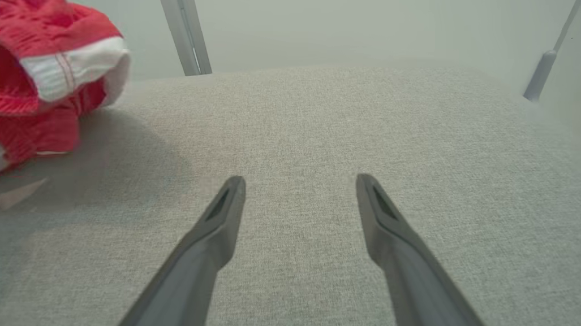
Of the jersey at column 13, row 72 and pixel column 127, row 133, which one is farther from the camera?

pixel column 127, row 133

